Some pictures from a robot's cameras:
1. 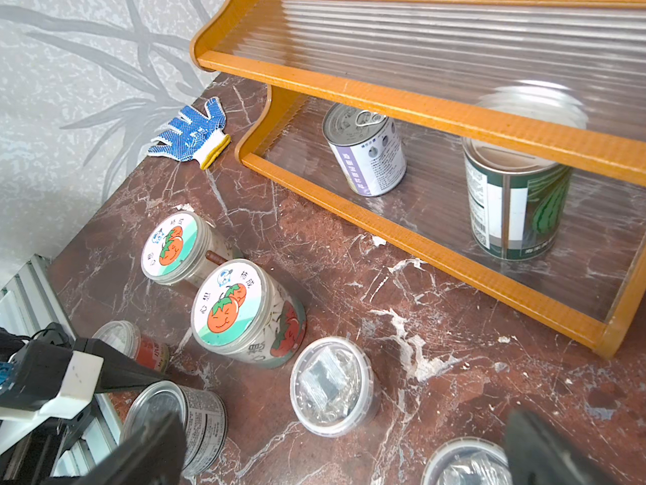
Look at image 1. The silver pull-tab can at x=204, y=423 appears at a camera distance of thirty-four centimetres.
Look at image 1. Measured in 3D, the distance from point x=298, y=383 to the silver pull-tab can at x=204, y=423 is twelve centimetres.
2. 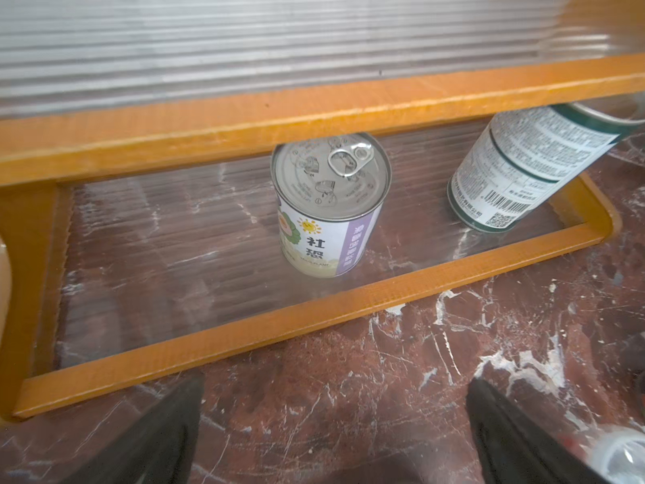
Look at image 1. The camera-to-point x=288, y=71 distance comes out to thirty-three centimetres.
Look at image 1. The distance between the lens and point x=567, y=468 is seven centimetres.
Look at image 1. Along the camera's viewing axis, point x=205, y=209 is fifty-five centimetres out.
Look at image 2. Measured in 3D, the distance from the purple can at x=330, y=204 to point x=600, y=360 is twenty-seven centimetres.
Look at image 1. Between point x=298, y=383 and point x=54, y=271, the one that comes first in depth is point x=298, y=383.
